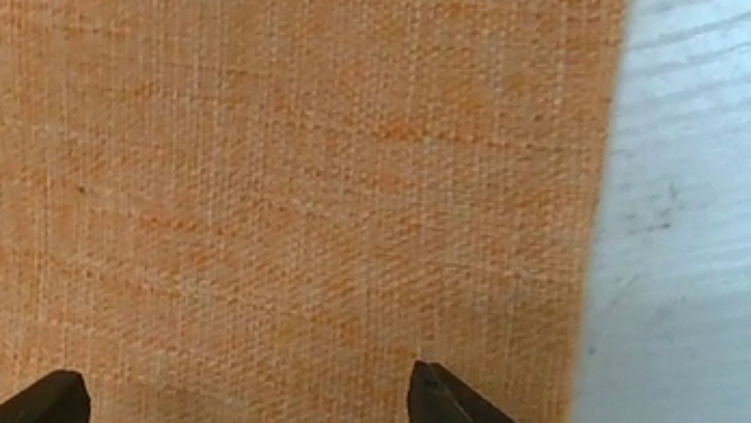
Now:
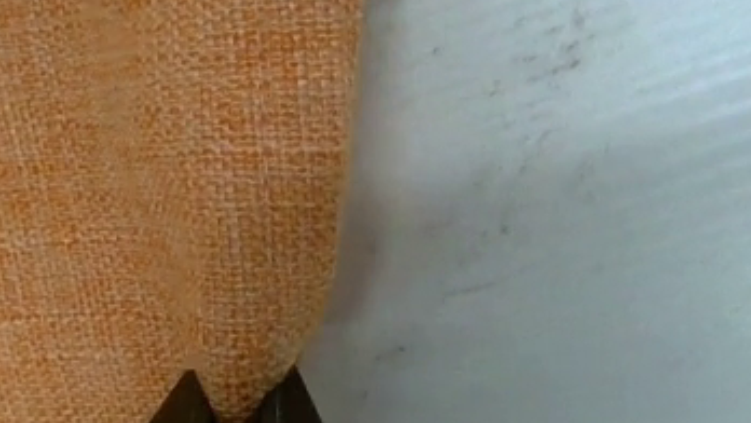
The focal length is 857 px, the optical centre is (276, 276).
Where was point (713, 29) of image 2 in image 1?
out of view
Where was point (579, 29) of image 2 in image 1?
[672, 199]
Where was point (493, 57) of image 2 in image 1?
[599, 211]
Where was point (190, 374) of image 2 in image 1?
moved
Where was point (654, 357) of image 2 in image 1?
out of view
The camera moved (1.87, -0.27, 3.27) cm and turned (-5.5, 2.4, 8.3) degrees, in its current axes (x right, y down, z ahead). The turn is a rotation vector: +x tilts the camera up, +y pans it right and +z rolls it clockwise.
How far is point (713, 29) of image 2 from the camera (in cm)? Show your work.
Match in image 1: out of view, so can't triangulate
Depth ≈ 12.2 cm
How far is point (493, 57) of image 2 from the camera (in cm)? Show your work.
Match in image 1: (599, 211)
Lens distortion: small
With the camera's turn undone = (599, 211) rotated by (5.5, -2.4, -8.3) degrees = (544, 86)
Parallax in x = 544 - 493 = 51 px
Pixels from centre = 544 - 276 = 268 px
Depth = (focal length * move right - pixels from centre * move ahead) / parallax = (857 * 1.87 - 268 * 3.27) / 51 = (1602.59 - 876.36) / 51 = 726.23 / 51 = 14.2 cm
